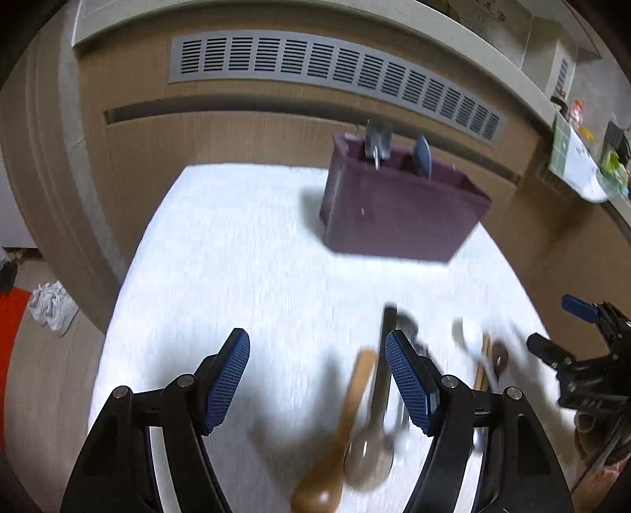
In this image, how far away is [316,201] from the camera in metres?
0.320

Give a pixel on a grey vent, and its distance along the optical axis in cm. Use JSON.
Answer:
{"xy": [335, 67], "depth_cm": 25.5}

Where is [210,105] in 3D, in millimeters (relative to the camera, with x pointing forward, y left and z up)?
(282, 162, 244)

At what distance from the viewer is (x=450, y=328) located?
217 millimetres

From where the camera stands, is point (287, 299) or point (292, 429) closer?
point (292, 429)

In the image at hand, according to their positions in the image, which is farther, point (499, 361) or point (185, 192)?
point (185, 192)

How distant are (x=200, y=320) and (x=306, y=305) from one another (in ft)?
0.299

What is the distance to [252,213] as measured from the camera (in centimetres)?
27.6

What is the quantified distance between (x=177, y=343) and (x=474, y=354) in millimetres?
273

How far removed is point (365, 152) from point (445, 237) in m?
0.131

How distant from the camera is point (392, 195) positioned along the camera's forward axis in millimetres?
202

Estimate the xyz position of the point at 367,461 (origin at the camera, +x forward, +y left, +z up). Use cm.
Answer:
(12.4, -3.5, -13.3)

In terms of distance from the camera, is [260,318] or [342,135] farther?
[342,135]

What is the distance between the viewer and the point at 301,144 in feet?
1.139

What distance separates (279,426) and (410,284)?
191 millimetres

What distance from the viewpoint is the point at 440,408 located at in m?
0.061

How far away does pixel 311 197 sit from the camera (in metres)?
0.321

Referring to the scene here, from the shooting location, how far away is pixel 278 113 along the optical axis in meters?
0.308
